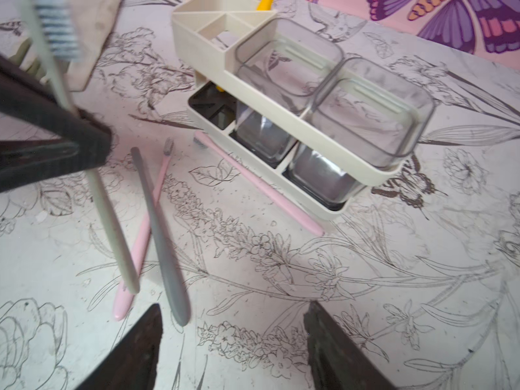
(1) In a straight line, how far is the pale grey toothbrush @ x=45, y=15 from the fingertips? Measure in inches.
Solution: 5.3 in
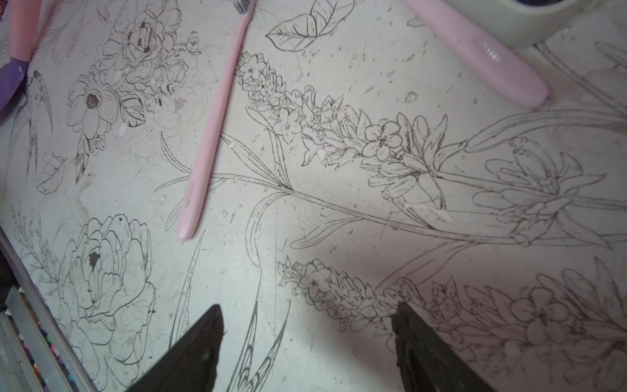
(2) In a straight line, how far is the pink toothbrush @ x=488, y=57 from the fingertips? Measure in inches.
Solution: 5.8 in
